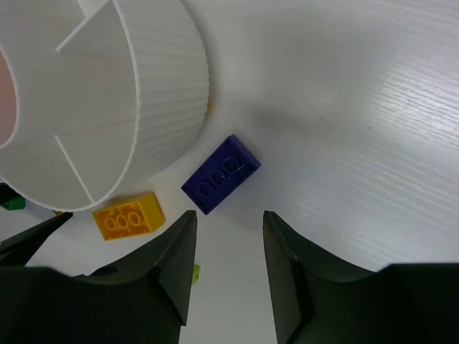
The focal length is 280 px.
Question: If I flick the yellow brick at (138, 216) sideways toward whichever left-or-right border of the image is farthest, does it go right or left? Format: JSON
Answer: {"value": "right"}

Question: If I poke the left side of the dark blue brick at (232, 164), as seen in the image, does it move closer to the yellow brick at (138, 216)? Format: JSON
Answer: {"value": "no"}

